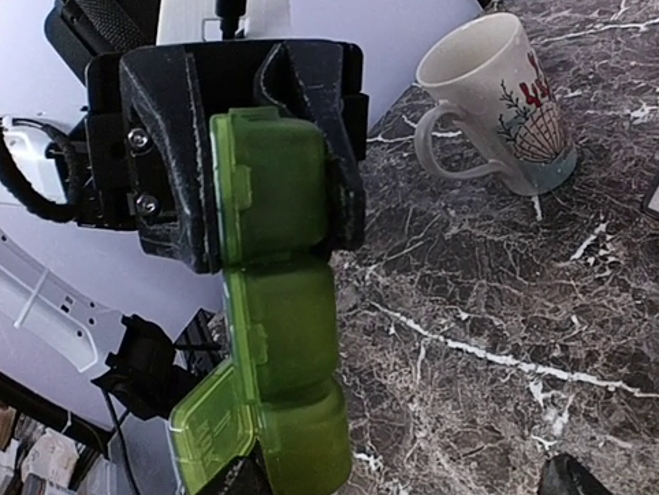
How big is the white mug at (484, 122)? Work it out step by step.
Physical size ≈ 15.0 cm
Endpoints: (444, 36), (517, 193)
Size in the image = sqrt((517 - 444)^2 + (193 - 36)^2) = 173 px
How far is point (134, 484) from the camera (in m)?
0.501
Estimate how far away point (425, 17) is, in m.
0.729
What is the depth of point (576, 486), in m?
0.078
